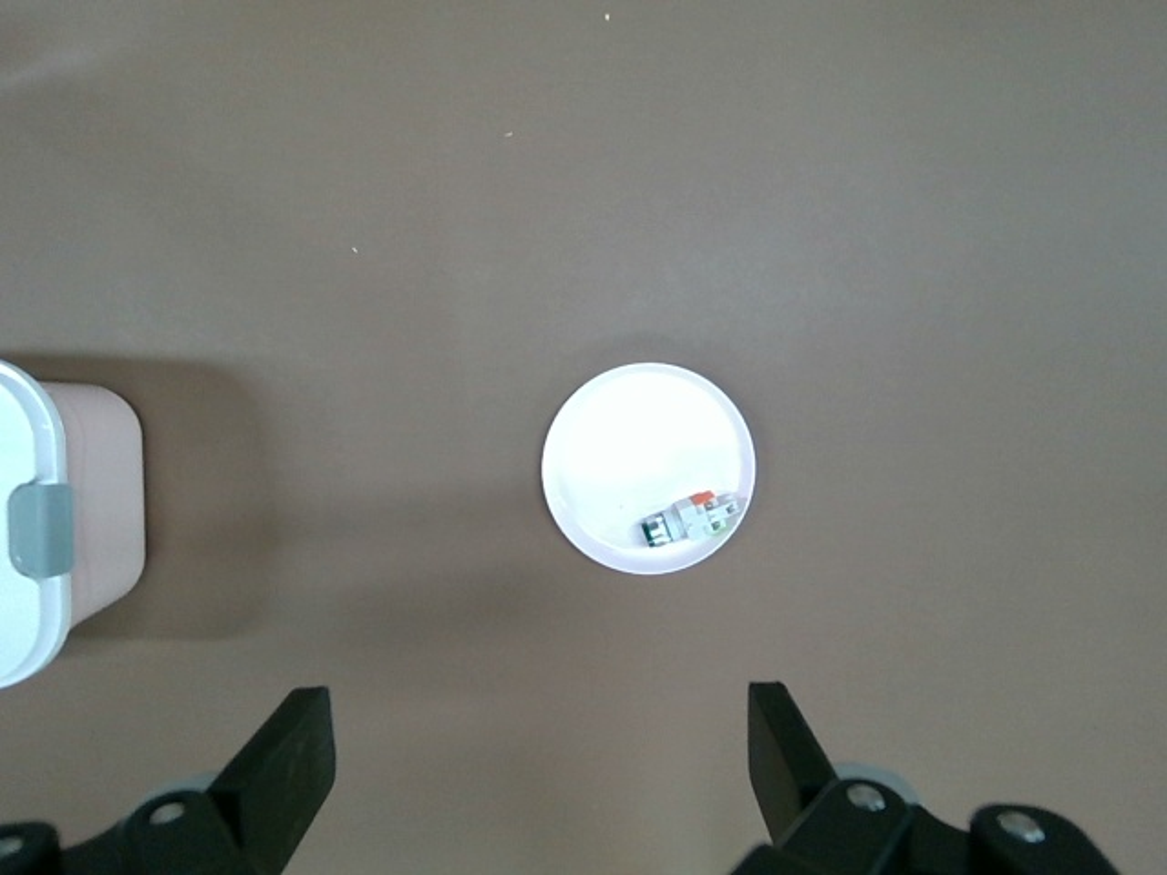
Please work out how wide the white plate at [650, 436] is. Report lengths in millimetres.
185
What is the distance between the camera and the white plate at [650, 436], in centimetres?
62
